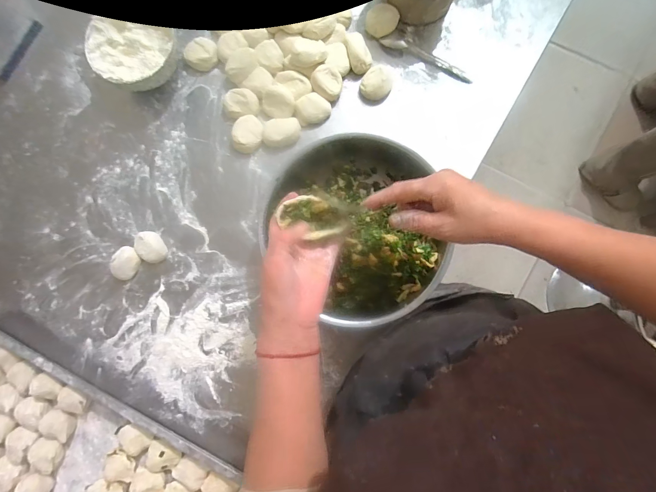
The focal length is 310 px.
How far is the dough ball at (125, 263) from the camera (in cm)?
50.8
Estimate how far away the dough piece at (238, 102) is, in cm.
50.8
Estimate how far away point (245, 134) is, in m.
0.492
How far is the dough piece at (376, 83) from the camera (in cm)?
50.2
